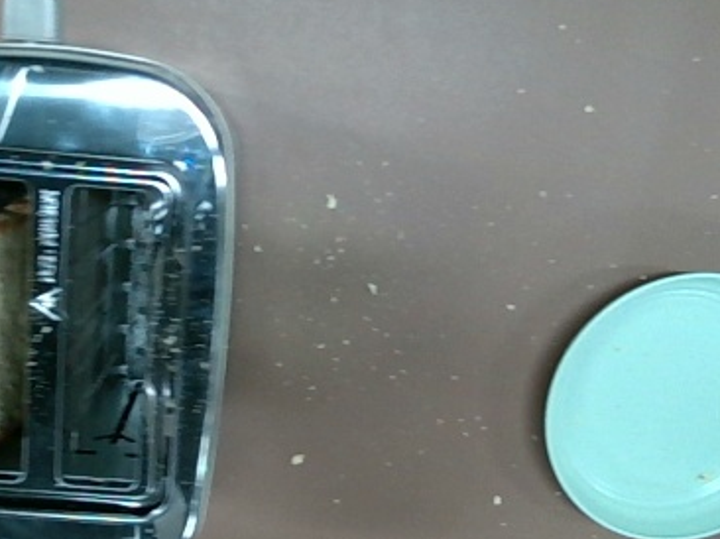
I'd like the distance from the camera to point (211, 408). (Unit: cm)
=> About 34.6 centimeters
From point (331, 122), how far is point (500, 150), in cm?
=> About 11.5 centimeters
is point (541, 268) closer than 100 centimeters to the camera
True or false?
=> True
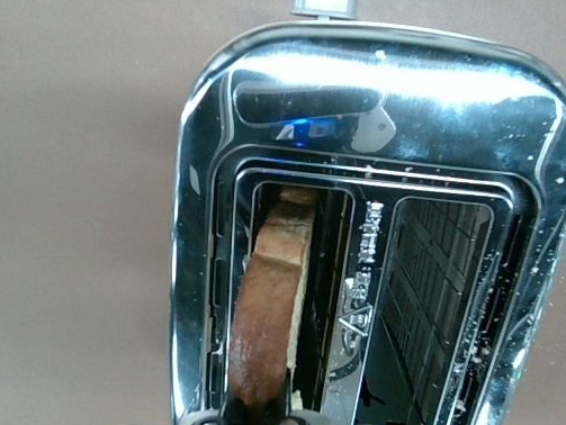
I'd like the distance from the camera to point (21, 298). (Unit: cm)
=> About 38.3 centimeters
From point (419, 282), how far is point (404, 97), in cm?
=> About 11.3 centimeters
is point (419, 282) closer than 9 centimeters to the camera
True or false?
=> False
